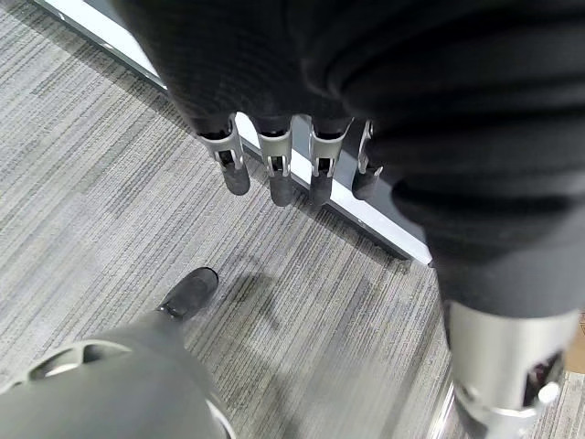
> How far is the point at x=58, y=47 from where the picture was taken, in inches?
20.6 in
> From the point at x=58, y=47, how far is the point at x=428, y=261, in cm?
77.2 cm
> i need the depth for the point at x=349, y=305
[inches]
22.0 in
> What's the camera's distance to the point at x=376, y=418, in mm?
537 mm
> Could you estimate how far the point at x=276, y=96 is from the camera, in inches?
3.0 in
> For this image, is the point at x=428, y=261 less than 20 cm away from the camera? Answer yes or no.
no
